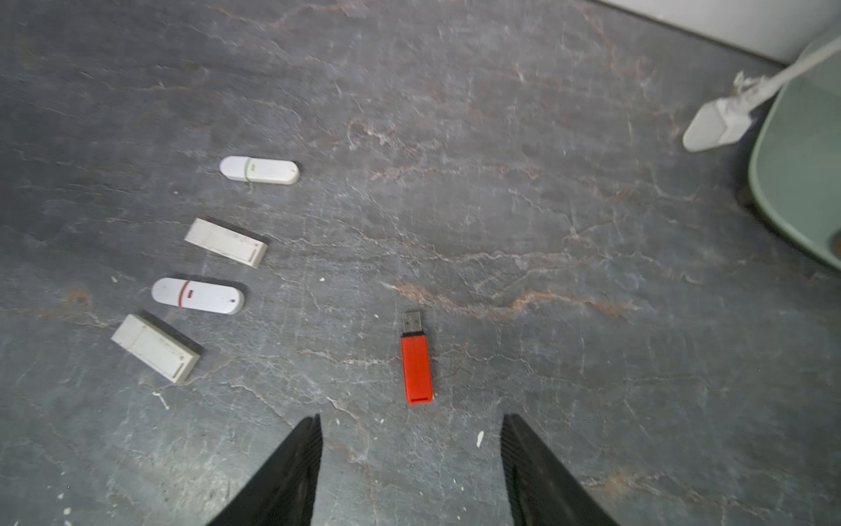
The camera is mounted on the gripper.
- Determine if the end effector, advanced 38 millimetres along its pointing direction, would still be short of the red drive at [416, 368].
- yep
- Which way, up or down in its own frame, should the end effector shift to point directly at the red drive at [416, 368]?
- down
